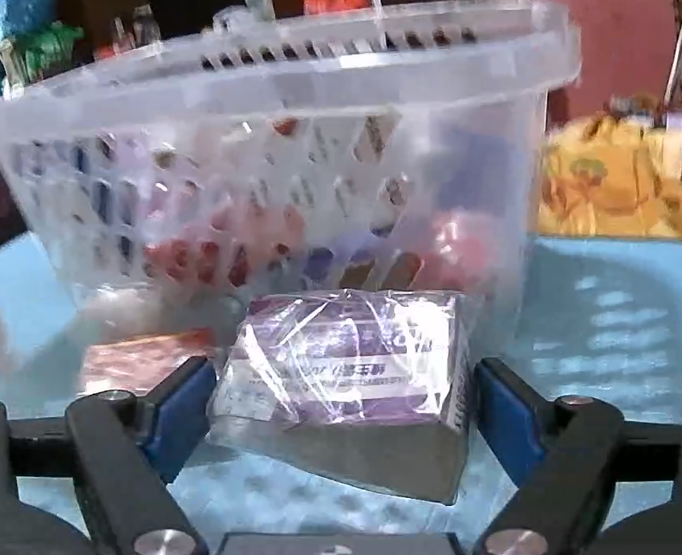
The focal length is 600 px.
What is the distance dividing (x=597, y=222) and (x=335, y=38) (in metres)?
0.55

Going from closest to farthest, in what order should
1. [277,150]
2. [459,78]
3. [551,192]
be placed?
[459,78] < [277,150] < [551,192]

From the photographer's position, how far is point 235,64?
1.217ft

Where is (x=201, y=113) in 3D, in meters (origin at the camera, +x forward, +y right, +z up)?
(0.185, -0.045, 0.052)

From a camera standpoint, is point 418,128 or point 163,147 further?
point 163,147

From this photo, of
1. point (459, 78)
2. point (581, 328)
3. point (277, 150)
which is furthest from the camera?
point (581, 328)

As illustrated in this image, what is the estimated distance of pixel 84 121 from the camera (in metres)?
0.21

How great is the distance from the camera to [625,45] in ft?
7.34

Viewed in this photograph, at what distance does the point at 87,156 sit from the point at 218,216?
6.6 cm

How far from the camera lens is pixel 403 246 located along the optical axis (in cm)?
20.4

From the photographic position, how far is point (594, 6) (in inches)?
87.35

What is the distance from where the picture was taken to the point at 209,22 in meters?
2.78

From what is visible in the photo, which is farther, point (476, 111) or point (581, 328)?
point (581, 328)

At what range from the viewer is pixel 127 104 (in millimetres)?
195

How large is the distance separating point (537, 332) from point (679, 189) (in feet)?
2.26

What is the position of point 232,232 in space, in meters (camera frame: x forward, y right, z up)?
(0.227, -0.042, 0.017)

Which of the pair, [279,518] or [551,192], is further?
[551,192]

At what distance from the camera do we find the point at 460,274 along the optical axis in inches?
8.14

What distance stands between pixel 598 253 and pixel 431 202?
0.495ft

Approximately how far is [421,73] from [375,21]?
7.72 inches

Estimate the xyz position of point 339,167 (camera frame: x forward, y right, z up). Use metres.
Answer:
(0.192, 0.000, 0.035)

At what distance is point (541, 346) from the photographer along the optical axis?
241mm

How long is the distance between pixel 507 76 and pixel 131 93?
4.97 inches
